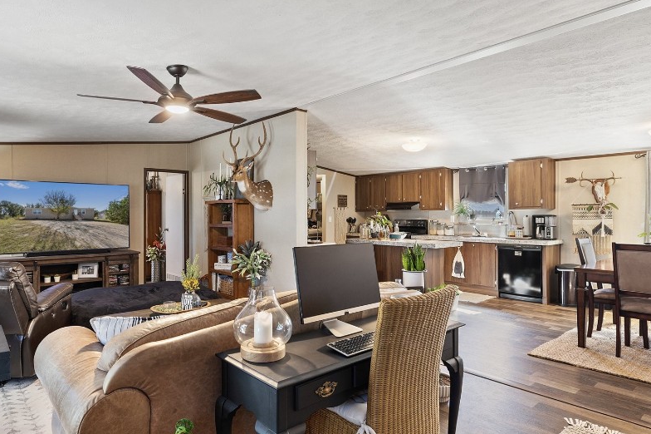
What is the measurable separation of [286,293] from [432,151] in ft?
16.4

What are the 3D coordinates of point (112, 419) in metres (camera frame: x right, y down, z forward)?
(-0.81, 0.77, 1.48)

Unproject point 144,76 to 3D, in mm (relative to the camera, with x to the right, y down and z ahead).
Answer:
(-1224, -943, 2661)

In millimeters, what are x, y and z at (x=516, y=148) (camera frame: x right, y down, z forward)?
(2743, -998, 6381)

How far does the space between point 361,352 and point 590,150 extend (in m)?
5.95

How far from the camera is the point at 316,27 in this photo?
2.59 metres

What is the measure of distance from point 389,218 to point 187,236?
4.17m

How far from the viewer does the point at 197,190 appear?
6.63 meters

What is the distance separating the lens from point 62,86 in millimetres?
3334

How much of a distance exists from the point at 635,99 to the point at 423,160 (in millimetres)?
3496

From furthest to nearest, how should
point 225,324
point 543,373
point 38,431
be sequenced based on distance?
1. point 543,373
2. point 38,431
3. point 225,324

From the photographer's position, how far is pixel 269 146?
198 inches

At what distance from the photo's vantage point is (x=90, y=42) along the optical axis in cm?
252

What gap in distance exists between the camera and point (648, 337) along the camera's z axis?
4.74m

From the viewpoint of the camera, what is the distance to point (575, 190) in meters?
6.95

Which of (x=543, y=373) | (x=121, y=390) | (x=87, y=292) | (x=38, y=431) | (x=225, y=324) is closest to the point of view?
(x=121, y=390)

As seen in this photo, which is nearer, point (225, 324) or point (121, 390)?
point (121, 390)

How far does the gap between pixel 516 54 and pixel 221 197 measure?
3.71 metres

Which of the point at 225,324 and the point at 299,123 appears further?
the point at 299,123

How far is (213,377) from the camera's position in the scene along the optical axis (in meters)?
1.82

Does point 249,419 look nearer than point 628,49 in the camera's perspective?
Yes

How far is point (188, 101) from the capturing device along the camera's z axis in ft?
10.1

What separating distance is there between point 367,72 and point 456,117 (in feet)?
5.90
